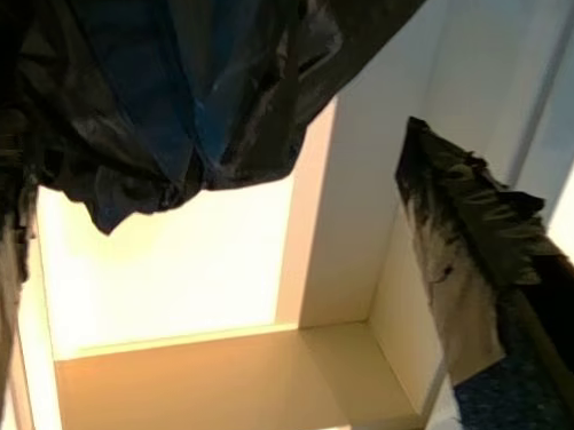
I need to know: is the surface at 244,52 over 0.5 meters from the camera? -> Nope.
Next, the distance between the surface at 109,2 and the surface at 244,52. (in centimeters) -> About 3.7 centimeters.
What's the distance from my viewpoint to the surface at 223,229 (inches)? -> About 14.3 inches.
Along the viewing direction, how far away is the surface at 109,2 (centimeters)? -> About 18.3 centimeters.
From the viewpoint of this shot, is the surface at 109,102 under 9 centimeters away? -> Nope.
